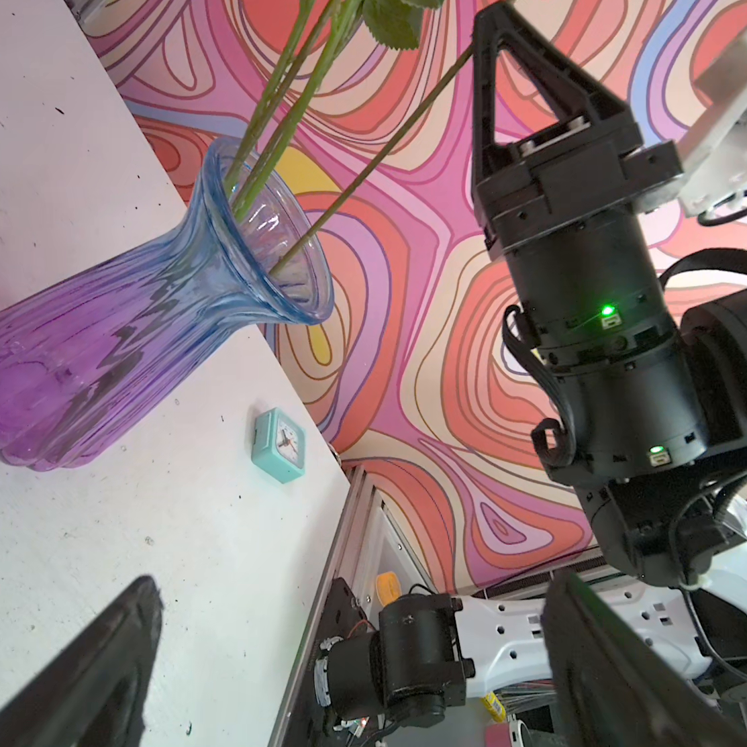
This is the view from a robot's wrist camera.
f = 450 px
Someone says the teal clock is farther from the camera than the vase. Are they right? yes
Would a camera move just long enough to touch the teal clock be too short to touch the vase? no
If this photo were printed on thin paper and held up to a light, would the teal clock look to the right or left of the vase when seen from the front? right
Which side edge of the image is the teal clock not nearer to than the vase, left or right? left
